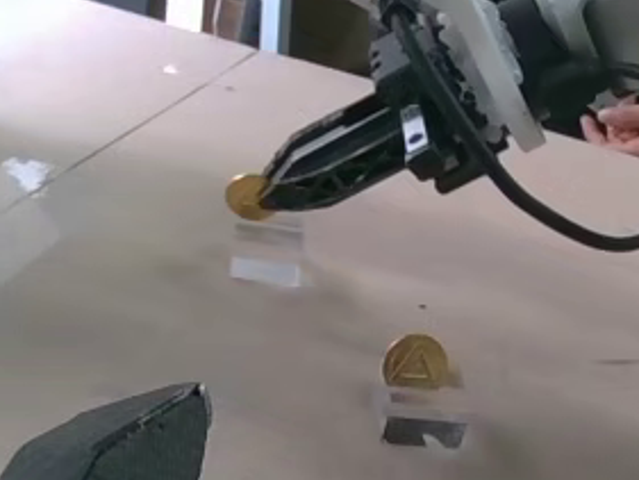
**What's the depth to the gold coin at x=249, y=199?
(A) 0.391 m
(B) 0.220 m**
A

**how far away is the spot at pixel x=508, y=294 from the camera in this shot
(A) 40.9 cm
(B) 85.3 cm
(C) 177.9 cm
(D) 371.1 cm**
A

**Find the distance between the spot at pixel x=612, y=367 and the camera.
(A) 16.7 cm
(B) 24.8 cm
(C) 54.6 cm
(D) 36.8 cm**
D

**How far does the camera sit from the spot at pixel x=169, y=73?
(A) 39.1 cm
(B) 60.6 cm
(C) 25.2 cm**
B

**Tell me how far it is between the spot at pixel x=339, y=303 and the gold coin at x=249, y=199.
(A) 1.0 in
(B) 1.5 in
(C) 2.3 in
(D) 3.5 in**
C

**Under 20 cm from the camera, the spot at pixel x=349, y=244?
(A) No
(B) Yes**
A

